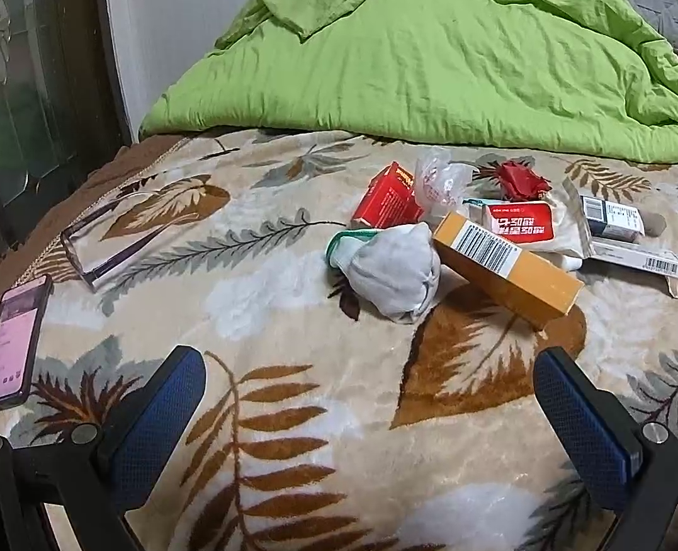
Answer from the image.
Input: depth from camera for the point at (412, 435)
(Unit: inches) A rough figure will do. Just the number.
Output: 8
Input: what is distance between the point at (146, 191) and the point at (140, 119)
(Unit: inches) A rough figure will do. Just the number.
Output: 31
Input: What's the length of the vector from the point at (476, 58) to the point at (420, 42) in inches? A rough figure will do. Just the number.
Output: 4
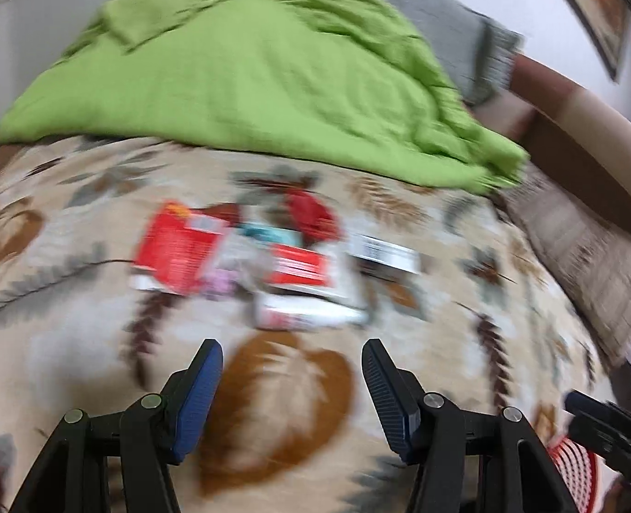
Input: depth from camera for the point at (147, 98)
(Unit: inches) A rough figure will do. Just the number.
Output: 14
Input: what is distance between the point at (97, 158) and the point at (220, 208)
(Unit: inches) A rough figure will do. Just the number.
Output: 10
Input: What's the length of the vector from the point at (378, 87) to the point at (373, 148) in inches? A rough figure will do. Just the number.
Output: 7
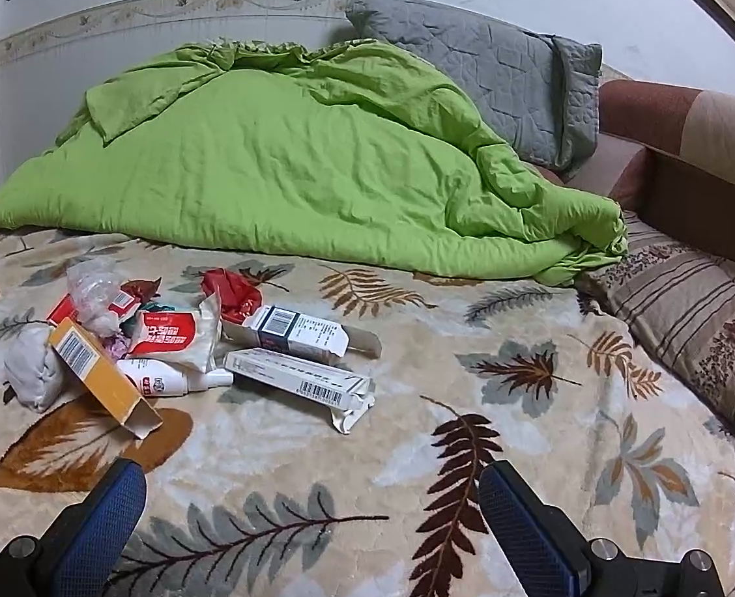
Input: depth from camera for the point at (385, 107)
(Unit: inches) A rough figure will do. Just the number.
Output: 30
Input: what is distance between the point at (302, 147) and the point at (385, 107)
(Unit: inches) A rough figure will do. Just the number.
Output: 8
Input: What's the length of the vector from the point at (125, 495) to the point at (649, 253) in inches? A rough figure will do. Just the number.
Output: 33
